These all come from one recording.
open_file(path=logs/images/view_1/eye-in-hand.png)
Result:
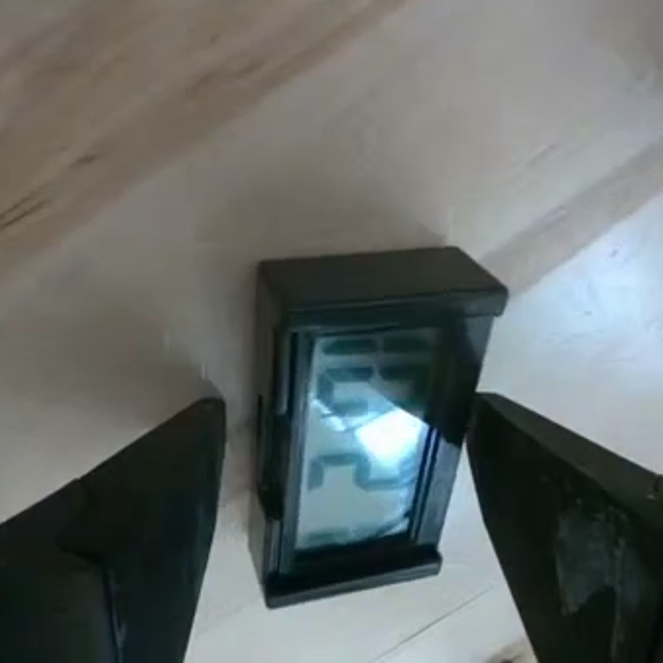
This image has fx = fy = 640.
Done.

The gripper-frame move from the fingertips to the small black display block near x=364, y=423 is 0.001 m to the right, 0.005 m up and 0.007 m back.
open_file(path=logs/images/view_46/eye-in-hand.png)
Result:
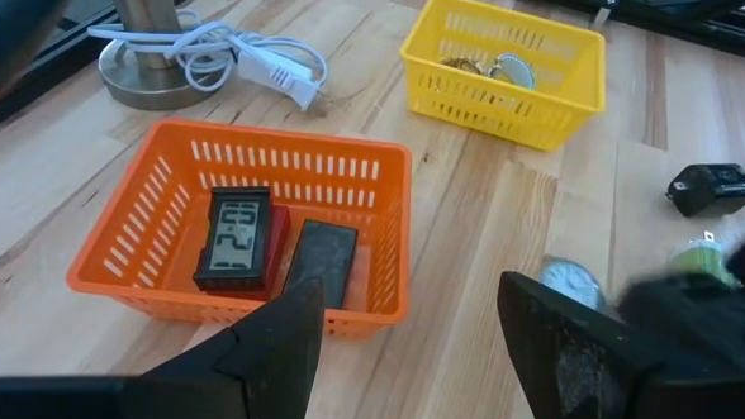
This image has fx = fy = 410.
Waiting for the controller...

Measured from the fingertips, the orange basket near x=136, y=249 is 0.179 m away.
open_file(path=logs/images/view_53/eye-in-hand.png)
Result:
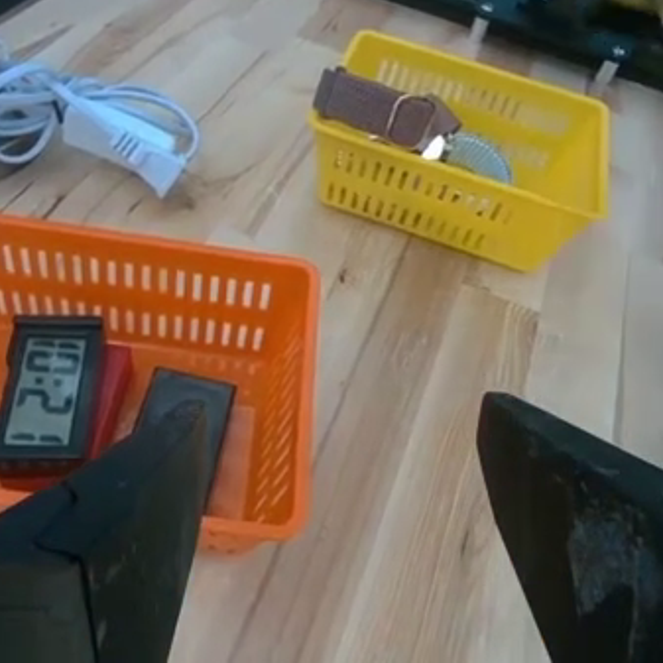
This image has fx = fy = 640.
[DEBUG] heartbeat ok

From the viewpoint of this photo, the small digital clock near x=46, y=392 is 0.233 m away.
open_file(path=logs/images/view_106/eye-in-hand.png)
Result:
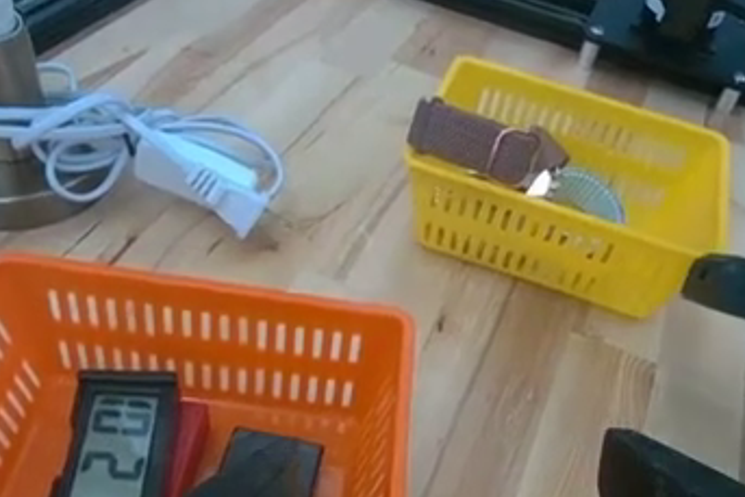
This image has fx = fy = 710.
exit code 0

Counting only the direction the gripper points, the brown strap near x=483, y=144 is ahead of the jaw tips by 0.235 m.
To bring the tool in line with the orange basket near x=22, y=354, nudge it left.
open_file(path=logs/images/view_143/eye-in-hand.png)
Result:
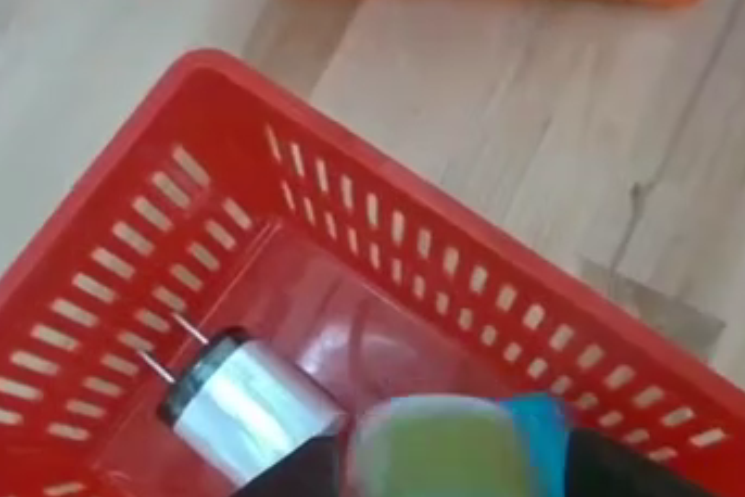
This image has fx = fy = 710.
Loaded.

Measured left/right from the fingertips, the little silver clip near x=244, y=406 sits 0.044 m to the left.
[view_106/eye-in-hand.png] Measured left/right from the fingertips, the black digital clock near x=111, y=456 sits 0.105 m to the left.
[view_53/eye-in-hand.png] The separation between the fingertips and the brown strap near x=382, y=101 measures 0.242 m.
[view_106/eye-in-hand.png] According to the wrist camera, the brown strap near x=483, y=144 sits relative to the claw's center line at 0.032 m up.
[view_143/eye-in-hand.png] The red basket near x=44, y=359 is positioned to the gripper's left.
